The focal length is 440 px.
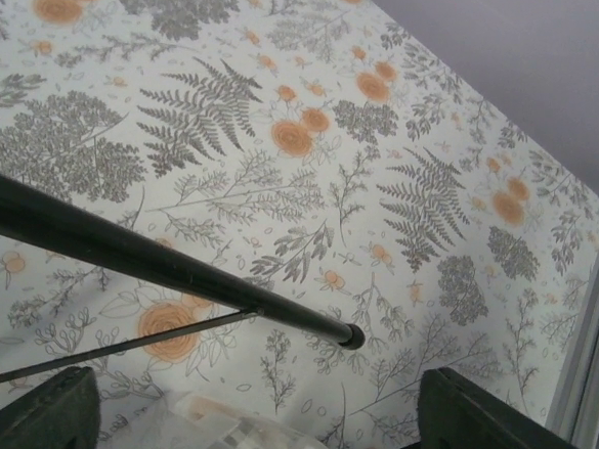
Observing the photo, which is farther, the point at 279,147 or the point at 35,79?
the point at 279,147

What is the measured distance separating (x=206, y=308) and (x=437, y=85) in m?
0.42

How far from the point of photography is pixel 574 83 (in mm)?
584

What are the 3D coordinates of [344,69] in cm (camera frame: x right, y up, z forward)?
(4.9, 17.3, 50.2)

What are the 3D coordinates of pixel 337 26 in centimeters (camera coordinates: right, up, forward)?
(4.4, 23.7, 54.0)

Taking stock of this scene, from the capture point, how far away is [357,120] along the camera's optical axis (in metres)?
0.47

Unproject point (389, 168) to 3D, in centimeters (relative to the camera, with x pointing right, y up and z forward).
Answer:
(8.7, 5.5, 45.0)

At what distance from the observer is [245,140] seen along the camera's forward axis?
1.276 ft

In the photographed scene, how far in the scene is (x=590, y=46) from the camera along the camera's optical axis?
556 millimetres

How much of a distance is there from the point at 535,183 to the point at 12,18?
56.2 centimetres

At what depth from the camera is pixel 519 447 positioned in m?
0.06

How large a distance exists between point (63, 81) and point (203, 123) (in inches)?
4.58

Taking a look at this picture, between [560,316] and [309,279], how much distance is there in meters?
0.27

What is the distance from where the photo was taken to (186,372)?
0.27 m

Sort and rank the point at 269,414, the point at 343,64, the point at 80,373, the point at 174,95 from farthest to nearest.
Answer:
the point at 343,64 → the point at 174,95 → the point at 269,414 → the point at 80,373

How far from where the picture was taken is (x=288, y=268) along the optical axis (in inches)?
13.54

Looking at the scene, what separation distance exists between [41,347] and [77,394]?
19.9cm

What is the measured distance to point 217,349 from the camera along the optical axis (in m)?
0.29

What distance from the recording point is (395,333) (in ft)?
1.17

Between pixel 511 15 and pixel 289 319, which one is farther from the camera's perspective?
pixel 511 15

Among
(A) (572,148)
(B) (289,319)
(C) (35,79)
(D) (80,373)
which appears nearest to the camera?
(D) (80,373)

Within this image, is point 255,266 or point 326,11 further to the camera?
point 326,11

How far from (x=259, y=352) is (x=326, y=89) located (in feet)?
0.95
